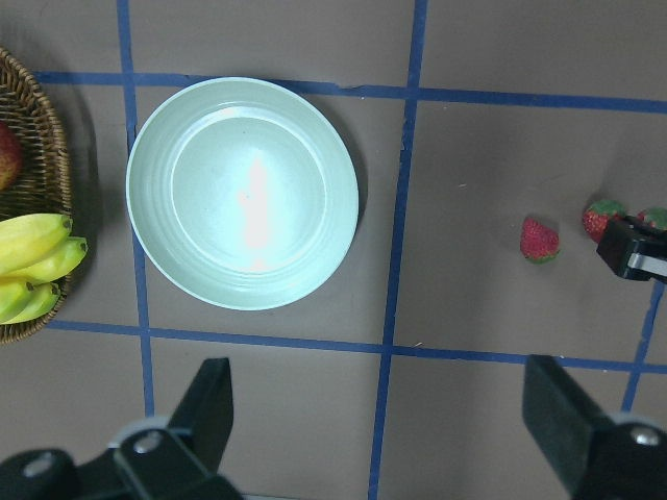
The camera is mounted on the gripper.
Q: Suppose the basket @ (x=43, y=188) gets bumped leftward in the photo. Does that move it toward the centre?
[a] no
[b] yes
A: [a]
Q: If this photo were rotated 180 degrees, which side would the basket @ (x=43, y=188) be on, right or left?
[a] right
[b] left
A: [a]
